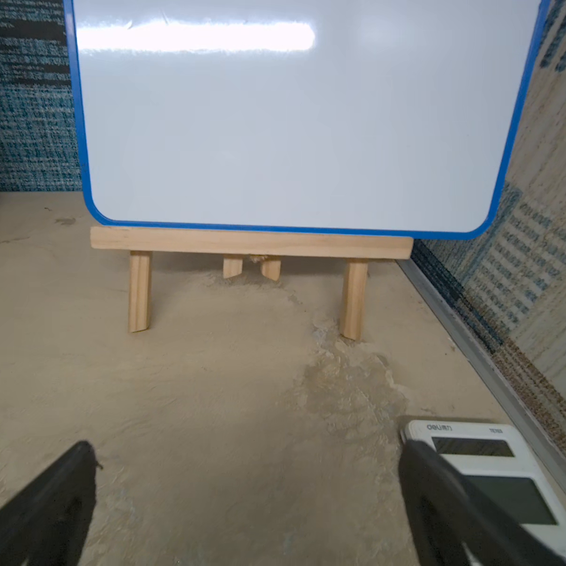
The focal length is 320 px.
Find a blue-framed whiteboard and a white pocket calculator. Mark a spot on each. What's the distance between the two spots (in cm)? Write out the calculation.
Blue-framed whiteboard: pixel (294, 122), depth ≈ 21.3 cm
White pocket calculator: pixel (498, 485), depth ≈ 19.2 cm
Difference in the image plane ≈ 24.6 cm
Depth difference = 21.3 - 19.2 = 2.1 cm
Distance = √(difference in the image plane² + depth difference²) = √(24.6² + 2.1²) = 24.7 cm
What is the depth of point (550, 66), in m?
0.26
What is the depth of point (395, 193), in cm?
23.0
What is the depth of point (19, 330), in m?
0.26
